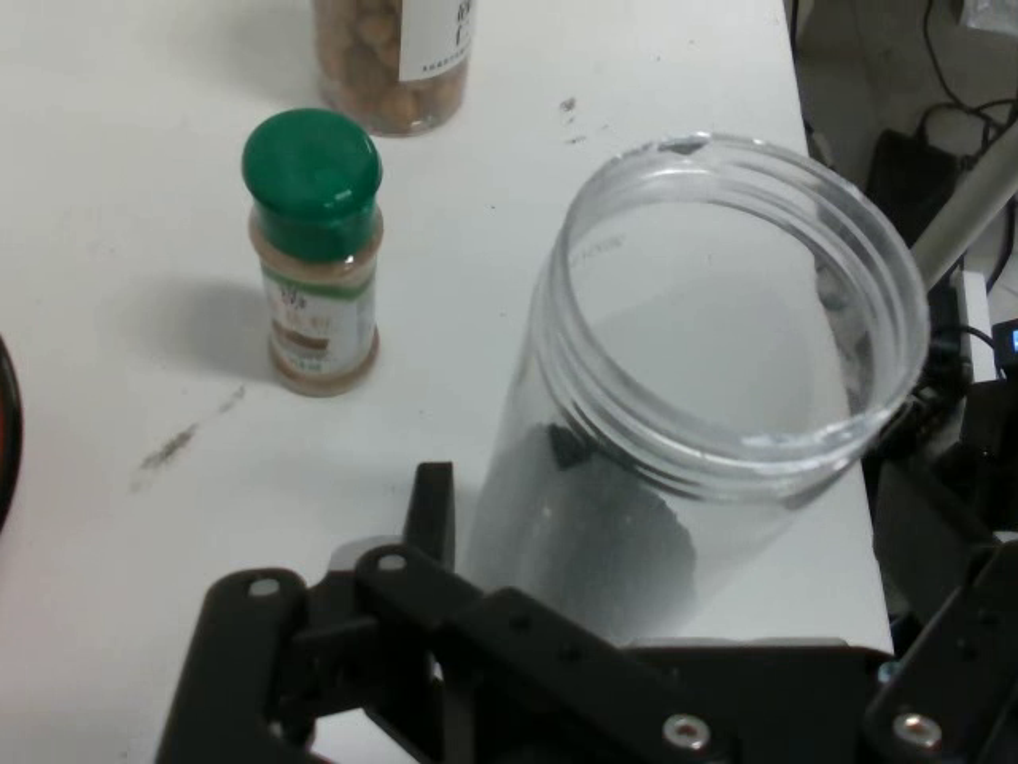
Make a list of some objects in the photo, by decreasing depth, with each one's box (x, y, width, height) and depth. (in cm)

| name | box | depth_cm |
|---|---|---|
| black power adapter | [865, 131, 97, 114] | 113.5 |
| jar of brown nuts | [313, 0, 163, 135] | 36.3 |
| green-capped spice bottle | [242, 108, 141, 288] | 25.0 |
| clear plastic jar | [463, 134, 466, 509] | 15.6 |

